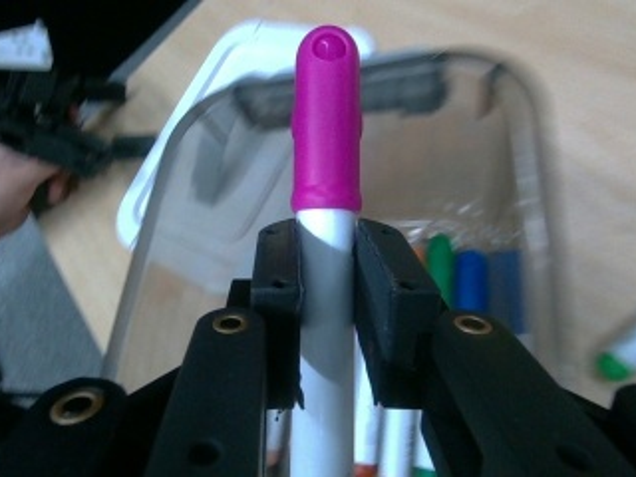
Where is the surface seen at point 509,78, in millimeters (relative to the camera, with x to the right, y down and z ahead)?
(71, -59, 165)

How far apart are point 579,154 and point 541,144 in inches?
5.86

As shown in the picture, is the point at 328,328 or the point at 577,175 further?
the point at 577,175

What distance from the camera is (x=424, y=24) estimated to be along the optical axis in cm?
34.8

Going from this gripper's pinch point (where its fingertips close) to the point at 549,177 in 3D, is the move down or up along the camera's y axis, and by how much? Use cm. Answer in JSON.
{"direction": "up", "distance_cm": 2.8}

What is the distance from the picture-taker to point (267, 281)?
8.0 cm

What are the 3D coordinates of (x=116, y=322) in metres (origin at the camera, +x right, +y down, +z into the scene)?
(-0.089, 0.038, 0.184)

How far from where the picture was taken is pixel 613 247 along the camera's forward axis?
25.0 cm

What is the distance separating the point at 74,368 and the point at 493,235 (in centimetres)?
120.8

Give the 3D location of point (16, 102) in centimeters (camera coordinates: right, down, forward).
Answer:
(-24.2, -11.0, 32.6)

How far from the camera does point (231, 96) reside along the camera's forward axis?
211 mm

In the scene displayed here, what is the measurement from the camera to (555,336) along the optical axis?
0.431 ft

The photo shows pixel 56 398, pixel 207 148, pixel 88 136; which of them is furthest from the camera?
pixel 88 136

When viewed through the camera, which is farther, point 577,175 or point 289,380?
point 577,175

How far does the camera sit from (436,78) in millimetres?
183

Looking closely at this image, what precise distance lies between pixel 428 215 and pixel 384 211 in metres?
0.03

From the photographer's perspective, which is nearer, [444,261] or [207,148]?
[207,148]

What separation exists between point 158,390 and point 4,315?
1.58m

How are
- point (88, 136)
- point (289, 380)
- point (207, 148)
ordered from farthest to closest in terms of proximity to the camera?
point (88, 136) > point (207, 148) > point (289, 380)

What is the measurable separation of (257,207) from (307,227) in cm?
23.0

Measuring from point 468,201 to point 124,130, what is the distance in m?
0.34

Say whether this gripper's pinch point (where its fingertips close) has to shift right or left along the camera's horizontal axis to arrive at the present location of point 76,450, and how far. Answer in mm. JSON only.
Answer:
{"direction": "left", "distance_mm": 29}

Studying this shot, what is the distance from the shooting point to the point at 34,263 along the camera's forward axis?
1.33m

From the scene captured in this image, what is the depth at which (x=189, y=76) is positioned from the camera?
42.1cm

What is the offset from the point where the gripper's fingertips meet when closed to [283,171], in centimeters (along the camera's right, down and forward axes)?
(-2.7, -6.0, 21.9)

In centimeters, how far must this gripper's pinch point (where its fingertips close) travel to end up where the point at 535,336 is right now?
7.1

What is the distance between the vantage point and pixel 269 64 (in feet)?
1.25
